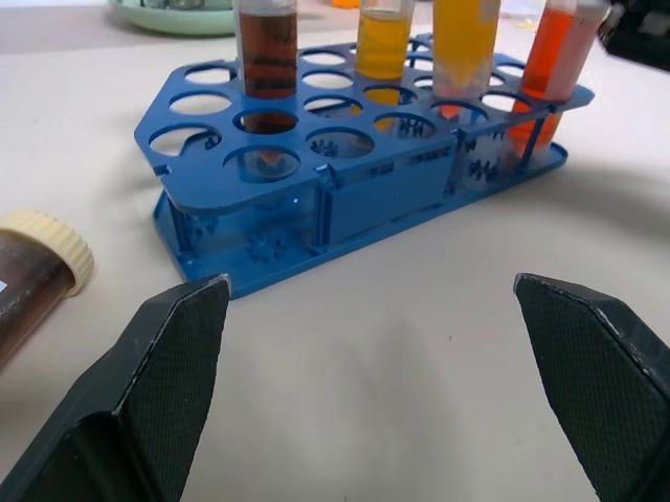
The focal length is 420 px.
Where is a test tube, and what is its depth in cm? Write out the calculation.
Pixel: (464, 23)
Edge pixels: (433, 48), (492, 50)
Size in pixels = √((492 − 433)² + (50 − 48)²) = 59 px
Physical size ≈ 2.9 cm
Distance from the camera = focal length × physical size / size in pixels = 420 × 2.9 / 59 = 20.6 cm
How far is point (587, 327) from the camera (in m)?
0.073
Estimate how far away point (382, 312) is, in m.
0.160
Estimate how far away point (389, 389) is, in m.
0.134
